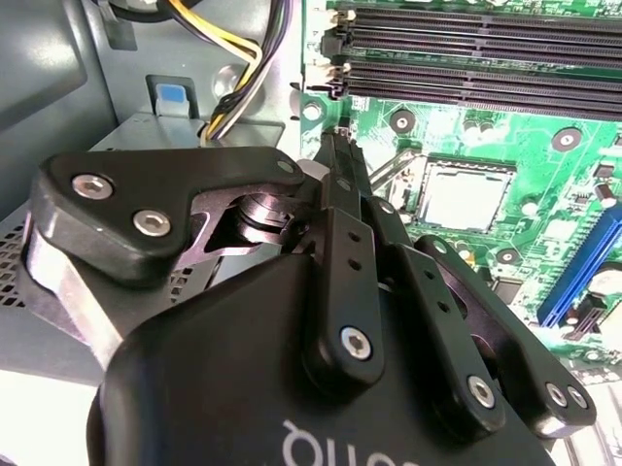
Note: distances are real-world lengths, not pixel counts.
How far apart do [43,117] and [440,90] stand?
178 millimetres

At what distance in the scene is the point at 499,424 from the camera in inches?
2.67

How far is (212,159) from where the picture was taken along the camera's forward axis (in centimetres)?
10.2

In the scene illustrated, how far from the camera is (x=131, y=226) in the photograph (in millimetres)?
71

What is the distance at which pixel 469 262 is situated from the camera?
224 millimetres

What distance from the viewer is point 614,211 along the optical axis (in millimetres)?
188

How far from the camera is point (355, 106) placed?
0.18 meters

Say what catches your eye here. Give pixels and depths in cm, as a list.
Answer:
- cpu (466,197): 19.7 cm

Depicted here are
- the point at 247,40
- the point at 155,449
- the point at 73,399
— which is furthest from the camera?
the point at 247,40

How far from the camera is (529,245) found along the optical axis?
21.8cm

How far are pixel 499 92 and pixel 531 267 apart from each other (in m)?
0.12

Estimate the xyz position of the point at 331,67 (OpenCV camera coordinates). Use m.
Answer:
(0.010, -0.068, 0.159)

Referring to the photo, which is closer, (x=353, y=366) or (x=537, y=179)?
(x=353, y=366)

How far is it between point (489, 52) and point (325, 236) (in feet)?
0.38

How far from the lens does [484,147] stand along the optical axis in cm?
18.5

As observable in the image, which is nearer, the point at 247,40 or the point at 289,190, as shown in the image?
the point at 289,190

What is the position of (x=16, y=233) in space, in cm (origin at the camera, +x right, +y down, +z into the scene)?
(-10.3, 0.1, 13.4)
